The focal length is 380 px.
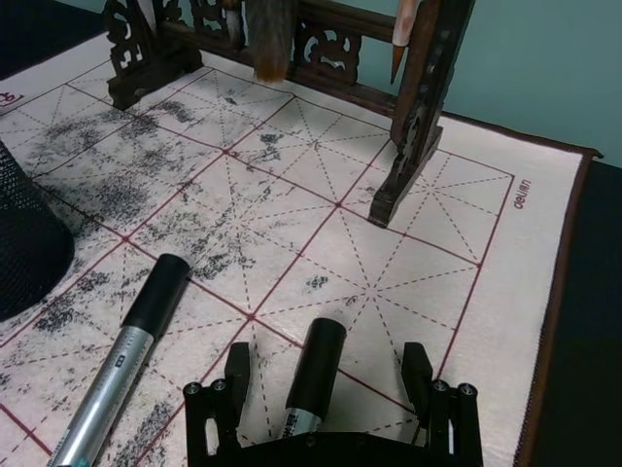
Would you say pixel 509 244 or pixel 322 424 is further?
pixel 509 244

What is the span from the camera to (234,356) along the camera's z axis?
15.6 cm

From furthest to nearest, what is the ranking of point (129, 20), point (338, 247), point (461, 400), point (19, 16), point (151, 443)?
point (19, 16), point (129, 20), point (338, 247), point (151, 443), point (461, 400)

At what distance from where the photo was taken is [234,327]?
20.5cm

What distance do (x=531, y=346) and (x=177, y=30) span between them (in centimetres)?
33.0

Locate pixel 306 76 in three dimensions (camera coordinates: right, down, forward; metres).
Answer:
(-0.001, -0.108, 0.262)

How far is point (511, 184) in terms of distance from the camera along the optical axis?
28.1cm

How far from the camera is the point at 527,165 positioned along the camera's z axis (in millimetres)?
294

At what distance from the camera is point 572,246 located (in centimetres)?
24.4

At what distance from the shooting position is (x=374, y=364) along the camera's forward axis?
194 mm

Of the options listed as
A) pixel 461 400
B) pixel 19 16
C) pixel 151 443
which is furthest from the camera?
pixel 19 16

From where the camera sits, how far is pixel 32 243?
201mm

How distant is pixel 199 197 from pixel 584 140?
300 mm

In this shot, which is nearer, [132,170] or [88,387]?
[88,387]

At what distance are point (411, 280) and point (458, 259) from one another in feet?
0.12

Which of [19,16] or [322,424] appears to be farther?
[19,16]

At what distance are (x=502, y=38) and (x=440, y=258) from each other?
0.18 metres

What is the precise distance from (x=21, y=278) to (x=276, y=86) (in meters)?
0.26

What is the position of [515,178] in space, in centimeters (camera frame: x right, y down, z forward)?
(15.5, -4.1, 28.5)

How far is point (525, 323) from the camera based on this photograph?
0.21m

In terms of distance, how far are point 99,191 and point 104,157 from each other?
39 millimetres

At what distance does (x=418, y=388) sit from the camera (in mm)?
146

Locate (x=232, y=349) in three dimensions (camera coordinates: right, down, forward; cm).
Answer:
(-3.2, 4.8, 15.9)
